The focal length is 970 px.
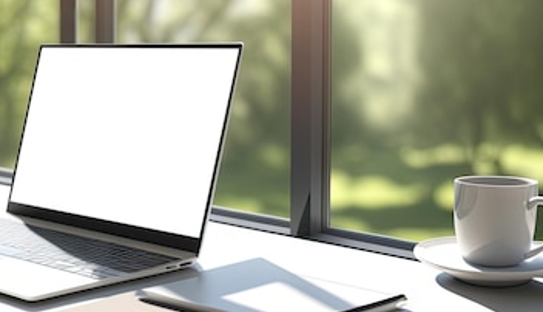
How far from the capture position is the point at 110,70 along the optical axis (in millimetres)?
1375

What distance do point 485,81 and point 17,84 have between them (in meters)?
6.39

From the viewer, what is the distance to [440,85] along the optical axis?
13625 millimetres

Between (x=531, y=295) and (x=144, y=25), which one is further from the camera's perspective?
(x=144, y=25)

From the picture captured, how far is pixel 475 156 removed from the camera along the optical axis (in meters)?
13.3

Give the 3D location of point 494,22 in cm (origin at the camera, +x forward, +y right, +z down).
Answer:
(1350, 305, -183)

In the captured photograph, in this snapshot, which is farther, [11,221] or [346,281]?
[11,221]

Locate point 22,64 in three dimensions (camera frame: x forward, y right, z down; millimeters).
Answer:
(13171, -3444, -1267)

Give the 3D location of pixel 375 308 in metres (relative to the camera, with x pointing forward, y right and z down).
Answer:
(0.94, 0.10, 0.14)

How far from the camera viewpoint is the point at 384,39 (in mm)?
14085

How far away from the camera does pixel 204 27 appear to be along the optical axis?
13.9 meters

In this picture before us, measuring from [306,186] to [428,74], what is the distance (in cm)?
1254

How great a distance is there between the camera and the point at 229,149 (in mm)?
14853

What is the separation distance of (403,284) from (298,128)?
1.45 feet

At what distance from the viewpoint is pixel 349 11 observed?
14210 mm

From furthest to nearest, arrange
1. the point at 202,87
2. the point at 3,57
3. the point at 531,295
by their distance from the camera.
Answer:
the point at 3,57
the point at 202,87
the point at 531,295

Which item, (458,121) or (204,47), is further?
(458,121)

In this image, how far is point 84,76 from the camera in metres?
1.41

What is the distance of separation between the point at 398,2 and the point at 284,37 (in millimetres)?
1716

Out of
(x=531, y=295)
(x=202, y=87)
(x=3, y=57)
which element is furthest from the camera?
(x=3, y=57)

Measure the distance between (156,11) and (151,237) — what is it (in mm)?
12651

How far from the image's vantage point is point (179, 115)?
49.1 inches

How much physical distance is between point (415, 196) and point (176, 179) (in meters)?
12.5
